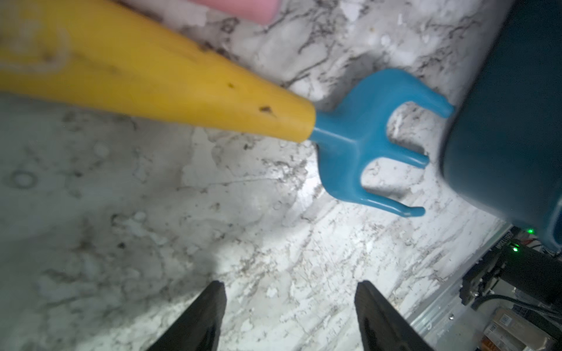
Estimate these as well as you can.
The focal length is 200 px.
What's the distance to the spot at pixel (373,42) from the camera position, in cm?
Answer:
The spot at pixel (373,42) sits about 9.6 cm away.
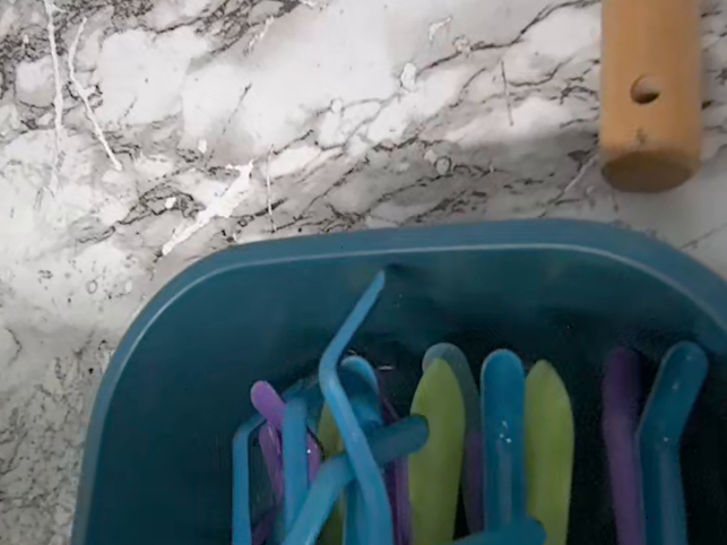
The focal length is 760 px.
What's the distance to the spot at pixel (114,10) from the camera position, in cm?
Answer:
The spot at pixel (114,10) sits about 34.4 cm away.
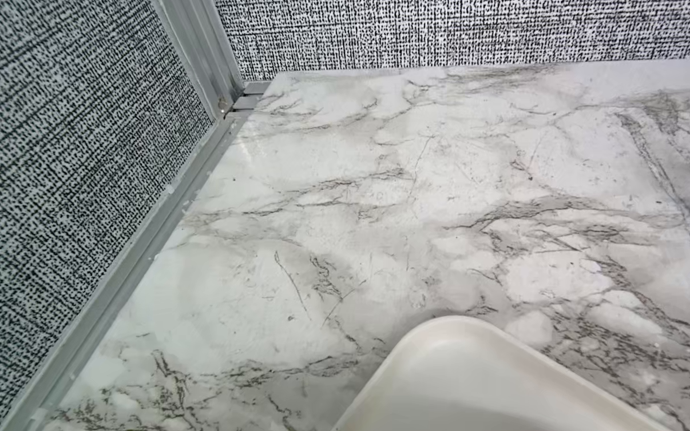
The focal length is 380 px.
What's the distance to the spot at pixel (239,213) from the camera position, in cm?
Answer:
The spot at pixel (239,213) sits about 29.1 cm away.
